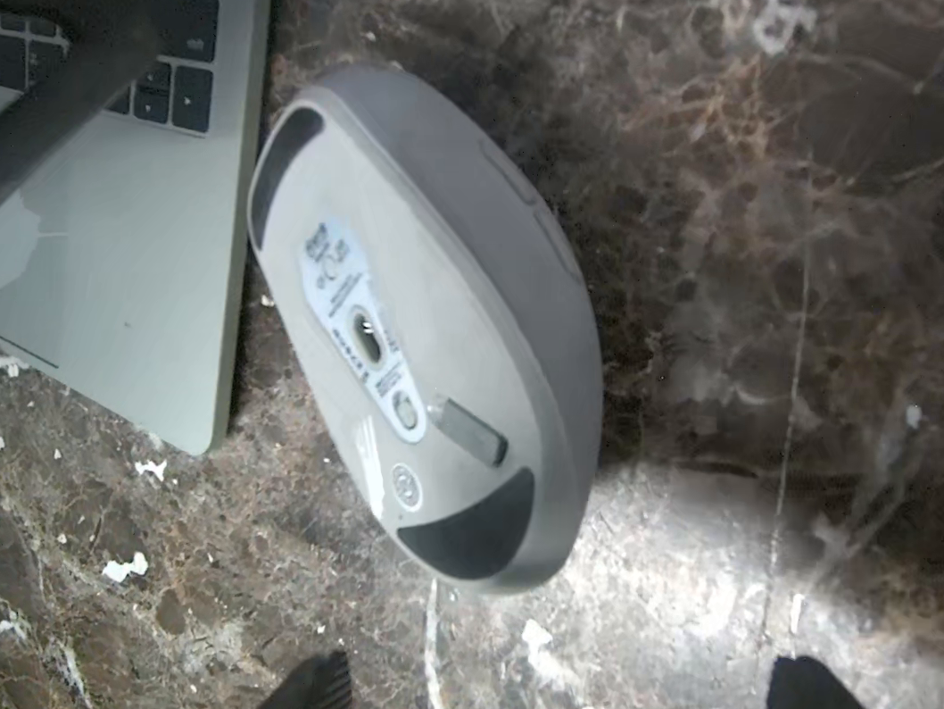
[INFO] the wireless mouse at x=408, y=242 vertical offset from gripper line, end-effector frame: Up 5.6cm
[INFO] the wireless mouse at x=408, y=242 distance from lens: 10.1cm
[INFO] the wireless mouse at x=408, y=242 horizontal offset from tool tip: Left 2.5cm
